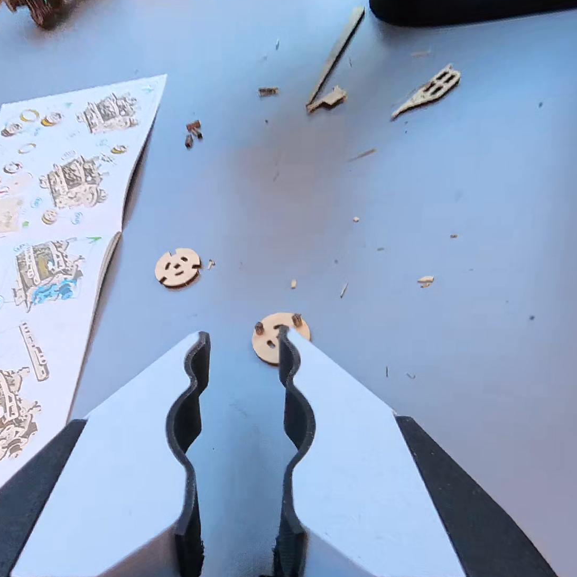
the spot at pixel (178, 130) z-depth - 30.0 cm
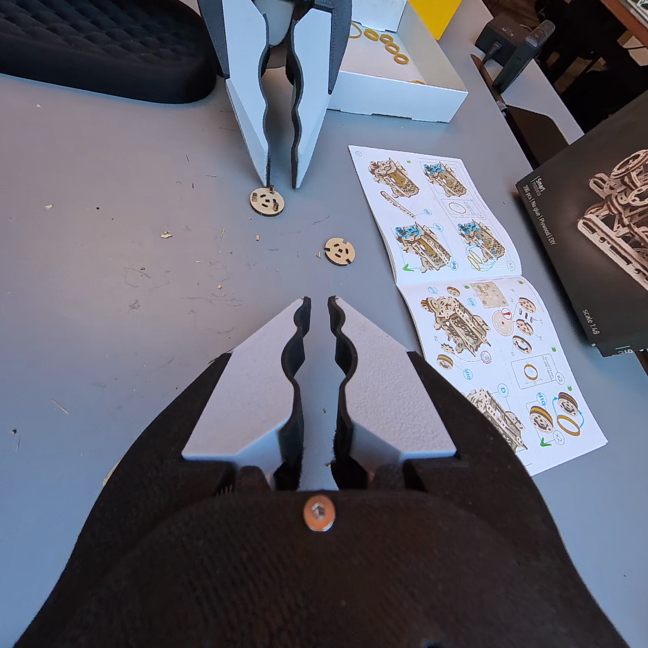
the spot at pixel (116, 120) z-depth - 20.2 cm
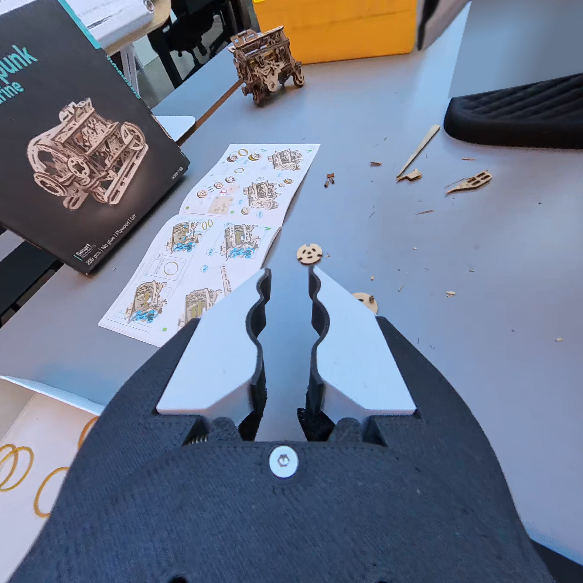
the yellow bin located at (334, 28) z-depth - 41.6 cm
